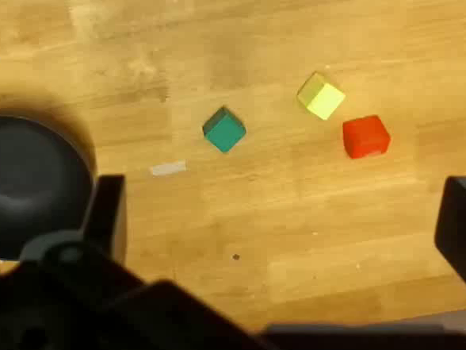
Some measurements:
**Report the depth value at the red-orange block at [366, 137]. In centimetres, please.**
Approximately 64.0 centimetres

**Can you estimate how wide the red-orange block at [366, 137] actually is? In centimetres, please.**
Approximately 4.7 centimetres

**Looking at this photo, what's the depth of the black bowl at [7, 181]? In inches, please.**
Approximately 25.0 inches

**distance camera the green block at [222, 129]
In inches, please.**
Approximately 24.6 inches

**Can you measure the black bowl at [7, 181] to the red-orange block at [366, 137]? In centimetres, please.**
Approximately 39.7 centimetres

